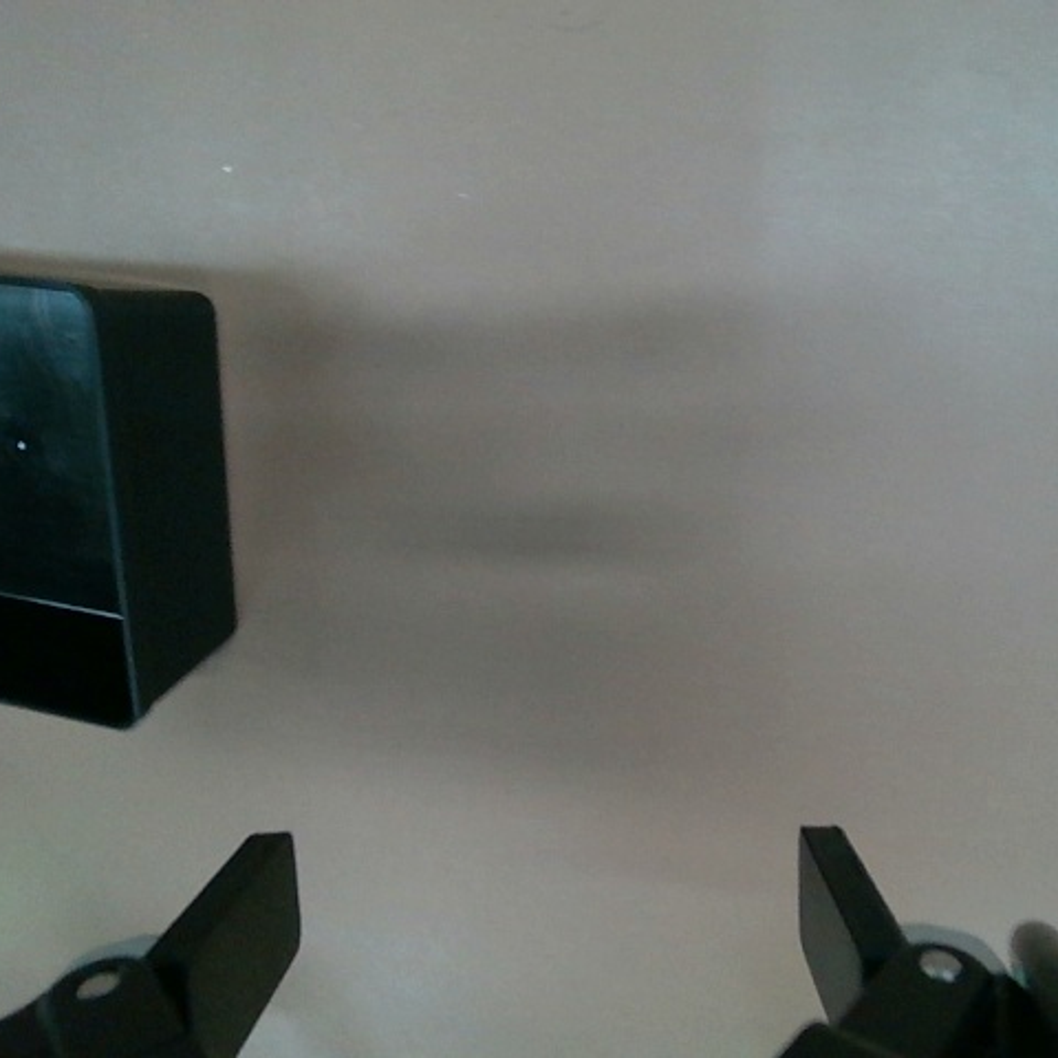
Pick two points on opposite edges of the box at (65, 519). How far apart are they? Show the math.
Real span ≈ 24.8 cm
Edge pixels: (65, 283), (65, 715)
Span in pixels = 715 - 283 = 432 px
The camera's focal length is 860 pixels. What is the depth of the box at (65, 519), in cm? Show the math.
Distance from the camera = focal length · real span / span in pixels = 860 · 24.8 / 432 = 49.4 cm
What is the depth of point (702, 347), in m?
0.434
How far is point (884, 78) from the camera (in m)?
0.377
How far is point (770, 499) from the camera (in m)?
0.449
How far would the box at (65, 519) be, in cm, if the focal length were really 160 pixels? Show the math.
Distance from the camera = focal length · real span / span in pixels = 160 · 24.8 / 432 = 9.2 cm
